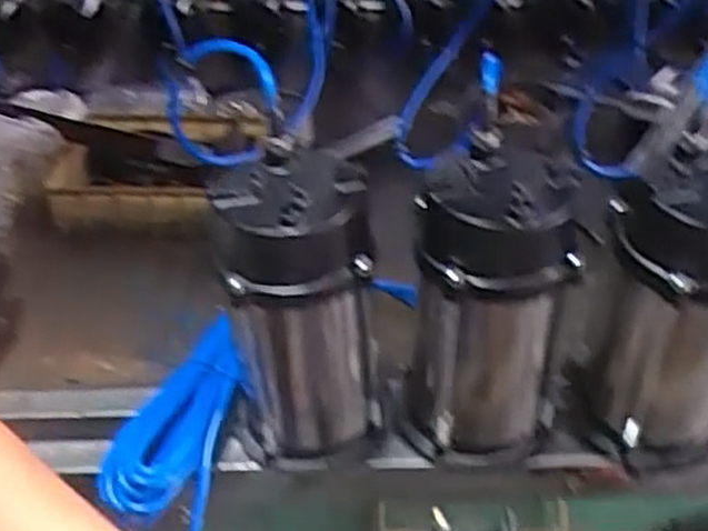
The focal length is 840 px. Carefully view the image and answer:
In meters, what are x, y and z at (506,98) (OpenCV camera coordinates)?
(0.209, -0.229, 1.151)

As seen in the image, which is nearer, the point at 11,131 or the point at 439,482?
the point at 439,482

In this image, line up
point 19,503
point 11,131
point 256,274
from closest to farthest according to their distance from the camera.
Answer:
point 19,503, point 256,274, point 11,131

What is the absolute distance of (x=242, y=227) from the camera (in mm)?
588

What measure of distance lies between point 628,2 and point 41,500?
1.170m

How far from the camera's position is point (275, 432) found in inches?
28.05

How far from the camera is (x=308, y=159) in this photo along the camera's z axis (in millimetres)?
634

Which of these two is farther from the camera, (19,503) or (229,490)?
(229,490)

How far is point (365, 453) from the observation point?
0.729 meters

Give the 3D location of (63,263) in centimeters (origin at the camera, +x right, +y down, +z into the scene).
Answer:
(-33.7, -0.2, 99.1)

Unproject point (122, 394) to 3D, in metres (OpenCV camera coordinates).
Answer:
(-0.216, 0.121, 0.796)

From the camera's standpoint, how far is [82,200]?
96.0 centimetres

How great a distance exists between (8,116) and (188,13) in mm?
478

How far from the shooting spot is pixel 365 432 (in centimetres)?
72.5

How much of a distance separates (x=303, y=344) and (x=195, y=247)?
1.172ft

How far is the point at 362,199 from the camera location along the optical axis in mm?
613

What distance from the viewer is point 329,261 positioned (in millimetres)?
596

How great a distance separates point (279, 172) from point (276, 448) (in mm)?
241

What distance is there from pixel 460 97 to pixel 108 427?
665 millimetres

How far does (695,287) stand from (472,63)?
1.999 feet

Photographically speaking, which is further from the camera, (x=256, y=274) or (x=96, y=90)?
(x=96, y=90)

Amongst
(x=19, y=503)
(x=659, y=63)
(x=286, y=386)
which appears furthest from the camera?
(x=659, y=63)

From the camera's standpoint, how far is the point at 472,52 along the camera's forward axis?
43.73 inches
